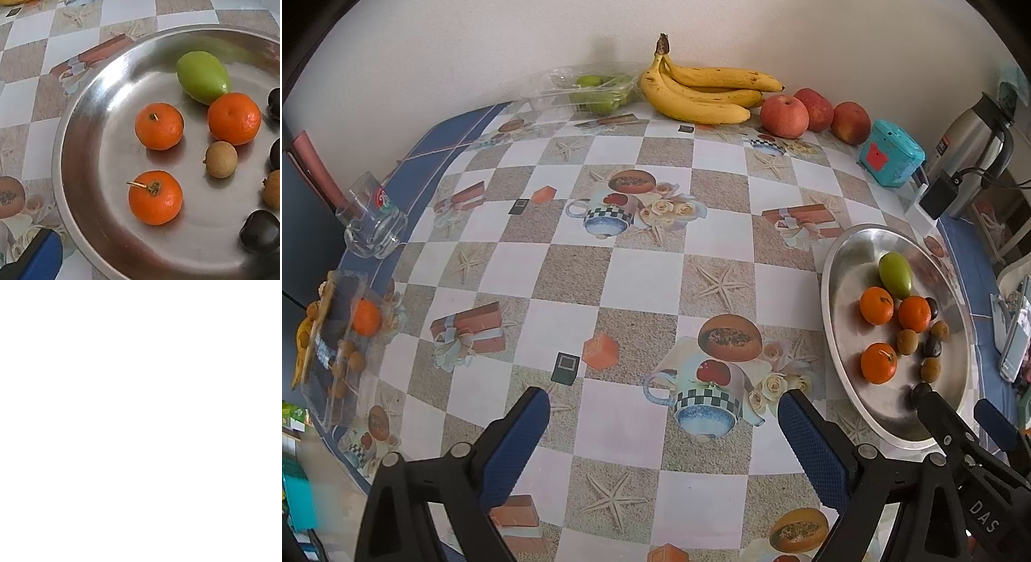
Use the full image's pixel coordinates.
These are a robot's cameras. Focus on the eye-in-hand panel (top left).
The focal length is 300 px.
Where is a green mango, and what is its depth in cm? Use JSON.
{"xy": [203, 77], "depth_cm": 23.3}
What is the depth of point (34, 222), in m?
0.22
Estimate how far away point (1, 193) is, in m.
0.24
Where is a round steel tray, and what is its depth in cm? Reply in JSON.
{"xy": [96, 206], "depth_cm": 21.3}
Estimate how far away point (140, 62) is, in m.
0.26
